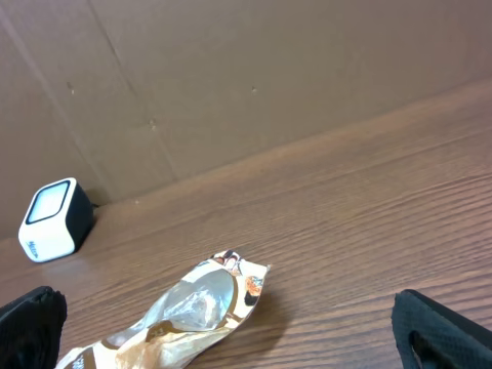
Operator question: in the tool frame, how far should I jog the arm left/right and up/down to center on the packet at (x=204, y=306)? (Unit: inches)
1.0 inches to the left, 5.3 inches down

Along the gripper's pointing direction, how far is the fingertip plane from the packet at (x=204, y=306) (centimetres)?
Around 13.3 centimetres

